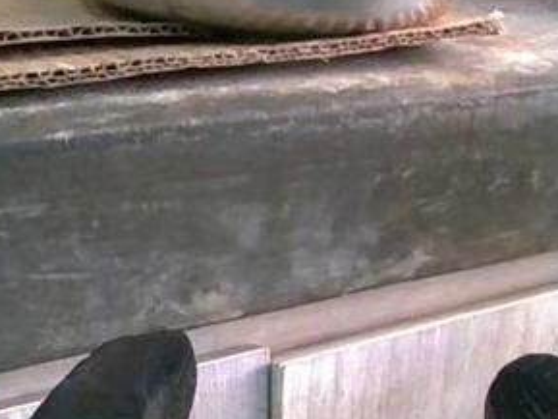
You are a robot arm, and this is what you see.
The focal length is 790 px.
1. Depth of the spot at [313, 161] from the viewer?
253 millimeters
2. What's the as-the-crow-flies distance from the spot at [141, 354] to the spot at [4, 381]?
169 millimeters
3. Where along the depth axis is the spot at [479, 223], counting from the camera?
295 millimeters
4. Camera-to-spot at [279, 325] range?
277 millimeters
